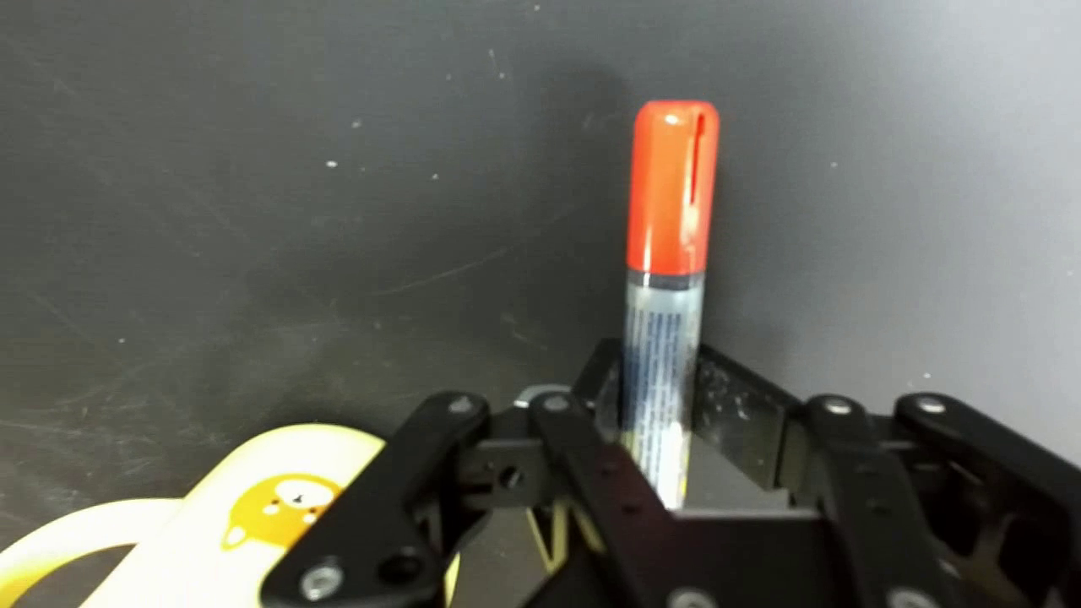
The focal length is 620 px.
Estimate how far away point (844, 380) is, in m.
0.179
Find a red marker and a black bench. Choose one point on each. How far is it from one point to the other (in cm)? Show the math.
Red marker: pixel (664, 312), depth ≈ 14.5 cm
Black bench: pixel (210, 252), depth ≈ 18.2 cm
Gap across the image ≈ 12.7 cm
Depth gap = 18.2 - 14.5 = 3.7 cm
Total distance = √(gap across the image² + depth gap²) = √(12.7² + 3.7²) = 13.2 cm
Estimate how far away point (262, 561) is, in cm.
14.2
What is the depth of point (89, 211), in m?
0.180
